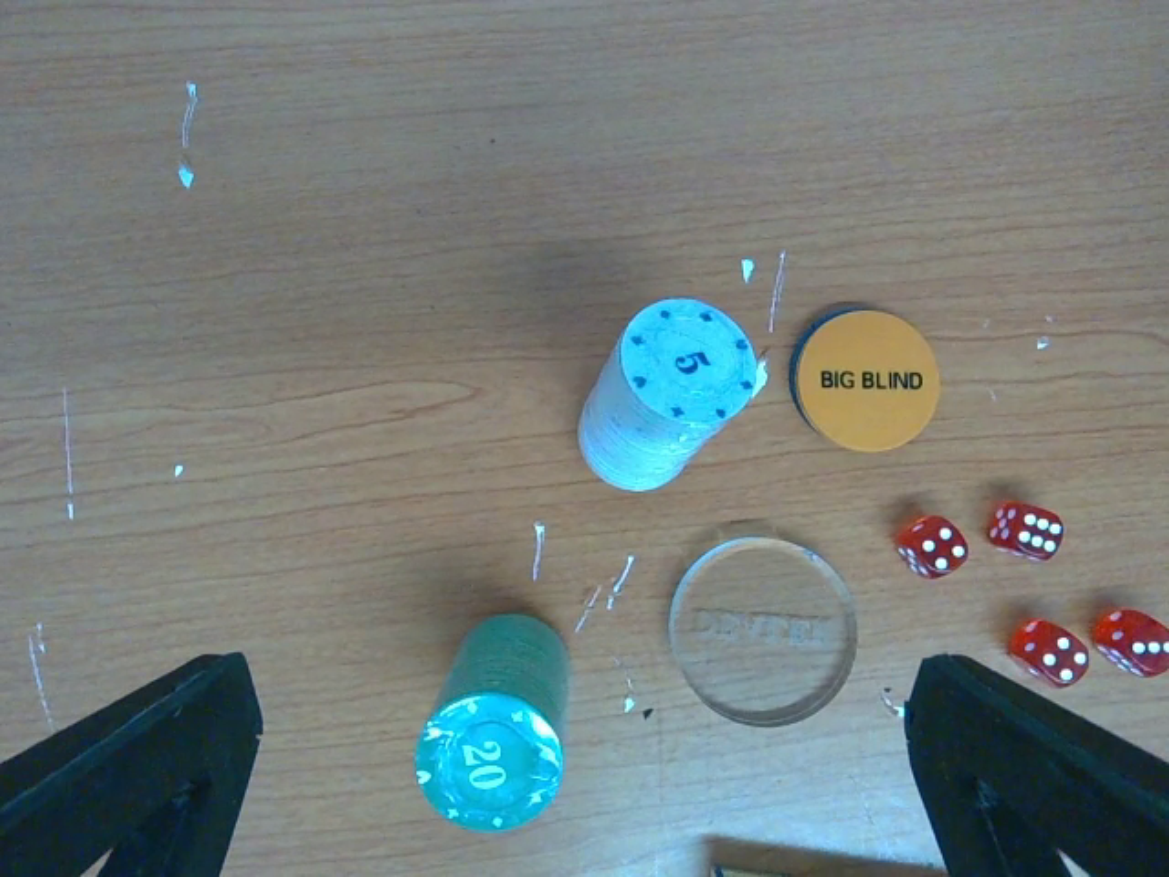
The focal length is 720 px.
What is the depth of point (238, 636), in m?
0.24
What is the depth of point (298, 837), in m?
0.24
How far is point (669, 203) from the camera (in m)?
0.26
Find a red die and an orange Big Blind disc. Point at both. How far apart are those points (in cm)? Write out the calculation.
Red die: at (1129, 638), depth ~ 22.6 cm
Orange Big Blind disc: at (866, 384), depth ~ 24.1 cm
Gap in the image plane ~ 11.4 cm
Depth gap = 24.1 - 22.6 = 1.5 cm
Straight-line distance = sqrt(gap in the image plane**2 + depth gap**2) = sqrt(11.4**2 + 1.5**2) = 11.5 cm
